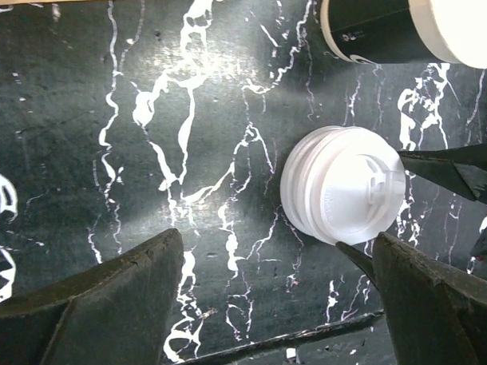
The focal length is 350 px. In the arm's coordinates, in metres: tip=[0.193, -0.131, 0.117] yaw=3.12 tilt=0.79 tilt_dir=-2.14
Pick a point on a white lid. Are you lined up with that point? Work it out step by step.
White lid: at (473, 31)
Spot straight below the gripper: (208, 190)
Gap right in the image ≈ 0.104 m
Gap up in the image ≈ 0.091 m
Image right, in the arm's axes = (cos(yaw), sin(yaw)) = (cos(3.12), sin(3.12)) = (-1.000, 0.022)
Image up, in the arm's axes = (-sin(yaw), cos(yaw)) = (-0.022, -1.000)
Move = gap right · image right + gap up · image up = 0.104 · (-1.000, 0.022) + 0.091 · (-0.022, -1.000) = (-0.106, -0.089) m
Goal = tip + move = (0.193, -0.131) + (-0.106, -0.089) = (0.087, -0.220) m
Length of the move = √((-0.106)² + (-0.089)²) = 0.138 m
Lined up (within 0.02 m)? 0.138 ≥ 0.02, so no
